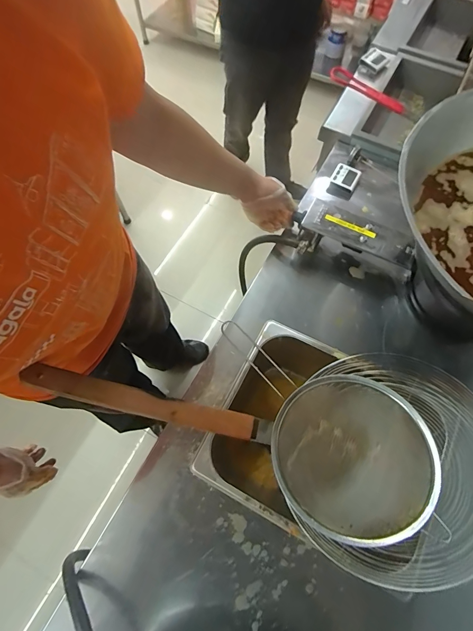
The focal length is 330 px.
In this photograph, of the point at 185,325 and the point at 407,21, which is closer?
the point at 407,21

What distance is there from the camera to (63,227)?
29.6 cm

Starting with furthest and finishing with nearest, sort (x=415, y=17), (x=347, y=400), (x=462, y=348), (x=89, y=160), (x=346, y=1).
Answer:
(x=346, y=1)
(x=415, y=17)
(x=462, y=348)
(x=347, y=400)
(x=89, y=160)

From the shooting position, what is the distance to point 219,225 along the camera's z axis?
181.5 centimetres

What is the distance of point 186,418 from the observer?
474 millimetres

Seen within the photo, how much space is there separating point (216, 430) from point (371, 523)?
0.773 feet

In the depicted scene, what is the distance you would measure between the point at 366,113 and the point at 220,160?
53.3 cm

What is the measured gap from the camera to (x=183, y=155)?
562 mm

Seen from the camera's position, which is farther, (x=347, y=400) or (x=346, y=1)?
(x=346, y=1)

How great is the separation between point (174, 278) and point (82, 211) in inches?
55.81

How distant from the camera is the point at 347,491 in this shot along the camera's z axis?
18.80 inches

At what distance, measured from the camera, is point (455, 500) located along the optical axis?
0.426 m

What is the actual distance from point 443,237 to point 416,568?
0.472m

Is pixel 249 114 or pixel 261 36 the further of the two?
pixel 249 114

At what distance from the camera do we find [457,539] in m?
0.398

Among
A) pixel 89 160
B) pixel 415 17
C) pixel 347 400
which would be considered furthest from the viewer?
pixel 415 17

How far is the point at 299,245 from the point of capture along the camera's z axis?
741 mm

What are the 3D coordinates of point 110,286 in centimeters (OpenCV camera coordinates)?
(-17.1, -3.9, 45.2)

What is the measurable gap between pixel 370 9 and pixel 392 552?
7.619ft

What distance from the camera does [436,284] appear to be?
0.592 meters

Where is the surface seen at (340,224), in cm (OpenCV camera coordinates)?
(22.8, -19.8, 72.5)

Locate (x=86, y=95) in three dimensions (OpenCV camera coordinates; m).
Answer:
(-0.118, -0.173, 0.262)

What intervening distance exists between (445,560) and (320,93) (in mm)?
2440
